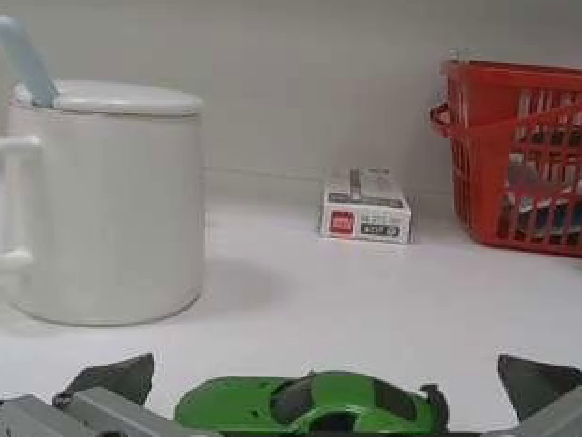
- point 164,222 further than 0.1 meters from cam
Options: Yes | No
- Yes
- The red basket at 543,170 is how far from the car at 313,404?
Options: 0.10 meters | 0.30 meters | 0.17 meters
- 0.30 meters
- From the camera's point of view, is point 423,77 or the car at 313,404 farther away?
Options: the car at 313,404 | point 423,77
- point 423,77
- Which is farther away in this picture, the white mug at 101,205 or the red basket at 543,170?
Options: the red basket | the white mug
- the red basket
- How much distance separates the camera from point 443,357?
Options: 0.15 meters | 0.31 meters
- 0.31 meters
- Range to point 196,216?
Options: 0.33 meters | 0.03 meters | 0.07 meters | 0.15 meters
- 0.33 meters
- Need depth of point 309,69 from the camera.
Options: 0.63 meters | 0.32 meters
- 0.63 meters
